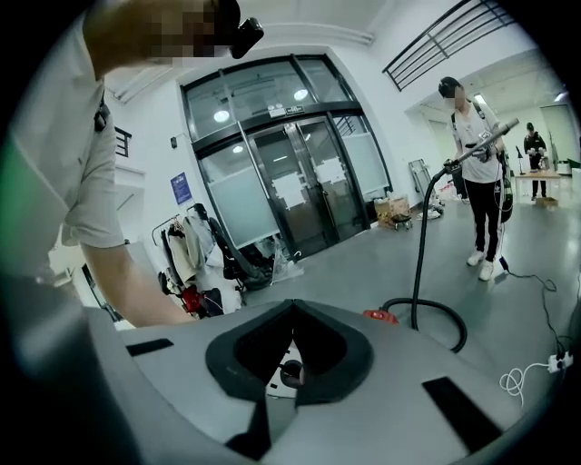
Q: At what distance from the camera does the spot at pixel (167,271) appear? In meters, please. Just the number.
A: 1.522
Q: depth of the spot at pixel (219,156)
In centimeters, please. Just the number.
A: 206.1
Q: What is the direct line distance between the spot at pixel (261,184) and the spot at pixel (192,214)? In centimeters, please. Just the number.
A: 117.5
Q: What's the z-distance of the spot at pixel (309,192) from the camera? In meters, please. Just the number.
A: 2.342
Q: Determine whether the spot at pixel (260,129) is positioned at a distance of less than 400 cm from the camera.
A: yes
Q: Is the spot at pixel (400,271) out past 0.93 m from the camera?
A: yes
